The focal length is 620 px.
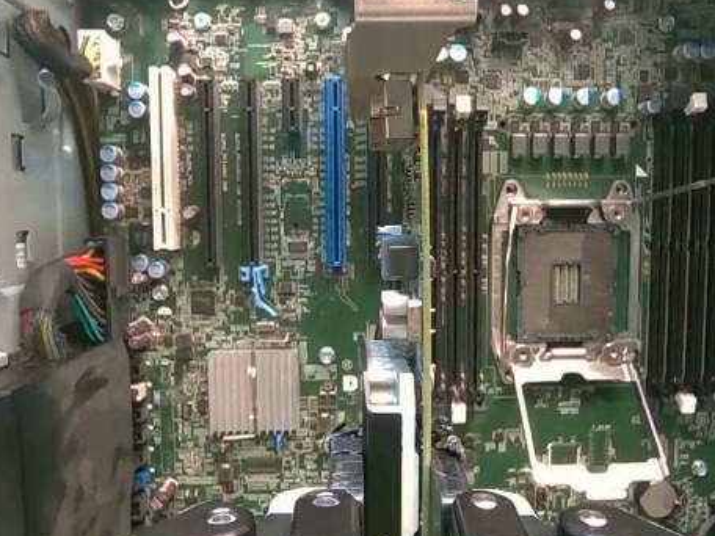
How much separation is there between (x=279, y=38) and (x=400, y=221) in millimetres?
106

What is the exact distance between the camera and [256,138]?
29.9 cm

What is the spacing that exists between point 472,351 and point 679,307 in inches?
4.25

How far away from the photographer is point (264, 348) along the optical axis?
0.309 meters

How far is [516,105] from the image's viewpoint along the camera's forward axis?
0.302 meters

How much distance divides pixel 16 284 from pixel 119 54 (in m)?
0.124

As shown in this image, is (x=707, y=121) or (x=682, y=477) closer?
(x=707, y=121)

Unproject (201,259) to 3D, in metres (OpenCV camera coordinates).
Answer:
(-0.077, -0.004, 0.305)

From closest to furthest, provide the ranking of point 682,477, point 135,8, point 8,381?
point 8,381 → point 135,8 → point 682,477

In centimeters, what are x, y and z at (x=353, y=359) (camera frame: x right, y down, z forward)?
(-0.2, 4.6, 31.2)

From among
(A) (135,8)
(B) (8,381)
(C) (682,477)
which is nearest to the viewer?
(B) (8,381)

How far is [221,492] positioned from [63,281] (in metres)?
0.138

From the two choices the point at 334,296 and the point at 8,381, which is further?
the point at 334,296

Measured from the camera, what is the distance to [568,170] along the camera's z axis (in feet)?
1.002

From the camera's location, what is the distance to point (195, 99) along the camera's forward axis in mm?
298

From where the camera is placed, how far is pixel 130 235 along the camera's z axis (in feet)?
0.986

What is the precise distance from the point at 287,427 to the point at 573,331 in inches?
5.95

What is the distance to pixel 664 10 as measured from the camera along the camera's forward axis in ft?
0.983

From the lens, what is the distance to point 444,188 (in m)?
0.302

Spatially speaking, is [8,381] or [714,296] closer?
[8,381]

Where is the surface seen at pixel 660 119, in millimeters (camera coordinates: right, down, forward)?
(150, -73, 302)

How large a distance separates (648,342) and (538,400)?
63 millimetres

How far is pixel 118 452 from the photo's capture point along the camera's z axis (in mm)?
272
